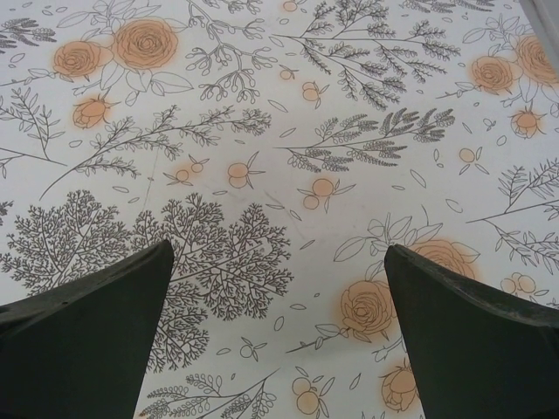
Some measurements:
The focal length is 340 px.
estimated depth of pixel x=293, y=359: 16 centimeters
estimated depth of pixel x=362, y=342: 17 centimeters
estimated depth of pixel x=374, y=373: 16 centimeters
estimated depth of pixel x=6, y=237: 17 centimeters
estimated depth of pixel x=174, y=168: 19 centimeters
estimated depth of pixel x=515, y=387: 7 centimeters
